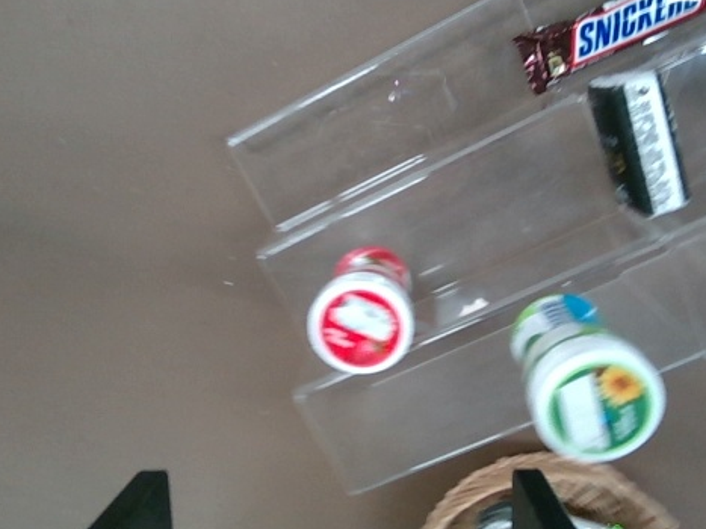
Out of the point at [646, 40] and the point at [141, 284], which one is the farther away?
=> the point at [141, 284]
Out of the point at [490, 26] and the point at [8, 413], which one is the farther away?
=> the point at [8, 413]
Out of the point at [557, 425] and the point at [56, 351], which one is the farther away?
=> the point at [56, 351]
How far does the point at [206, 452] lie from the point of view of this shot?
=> around 54.7 centimetres
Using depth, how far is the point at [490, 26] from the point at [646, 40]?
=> around 10.7 centimetres
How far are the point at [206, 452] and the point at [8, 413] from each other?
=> around 19.2 centimetres
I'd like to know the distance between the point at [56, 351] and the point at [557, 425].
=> around 45.6 centimetres
